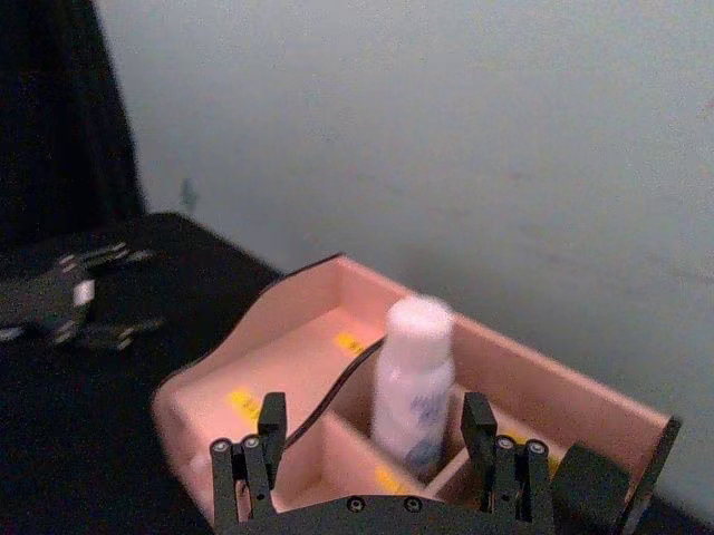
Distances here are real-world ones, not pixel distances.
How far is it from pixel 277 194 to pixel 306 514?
0.534m

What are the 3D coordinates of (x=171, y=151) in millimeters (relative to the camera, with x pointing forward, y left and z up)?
(795, 332, 213)

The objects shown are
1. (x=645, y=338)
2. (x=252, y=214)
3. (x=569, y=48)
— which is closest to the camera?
(x=569, y=48)

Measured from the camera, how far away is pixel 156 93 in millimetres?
754

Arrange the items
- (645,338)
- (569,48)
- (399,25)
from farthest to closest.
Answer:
(399,25)
(645,338)
(569,48)

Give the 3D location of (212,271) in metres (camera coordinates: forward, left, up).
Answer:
(0.661, 0.213, -0.006)

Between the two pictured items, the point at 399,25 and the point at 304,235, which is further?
the point at 304,235

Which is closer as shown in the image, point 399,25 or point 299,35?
point 399,25

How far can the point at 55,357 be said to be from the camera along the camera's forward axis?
0.481 metres

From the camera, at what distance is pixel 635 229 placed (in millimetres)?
303

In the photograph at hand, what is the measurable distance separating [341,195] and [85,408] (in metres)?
0.341

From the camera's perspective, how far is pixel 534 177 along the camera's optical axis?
341mm

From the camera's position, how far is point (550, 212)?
1.121 ft

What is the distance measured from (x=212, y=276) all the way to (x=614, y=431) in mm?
536

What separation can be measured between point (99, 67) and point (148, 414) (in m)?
0.728

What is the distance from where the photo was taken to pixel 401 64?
390 mm

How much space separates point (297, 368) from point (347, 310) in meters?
0.087

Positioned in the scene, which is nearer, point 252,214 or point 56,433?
point 56,433

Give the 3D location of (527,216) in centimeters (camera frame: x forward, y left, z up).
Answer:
(35.7, -14.1, 4.2)

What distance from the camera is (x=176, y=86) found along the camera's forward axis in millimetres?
695

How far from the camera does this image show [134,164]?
0.935 m

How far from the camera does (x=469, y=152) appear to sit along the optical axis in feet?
1.225

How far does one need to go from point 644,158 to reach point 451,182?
0.498 feet
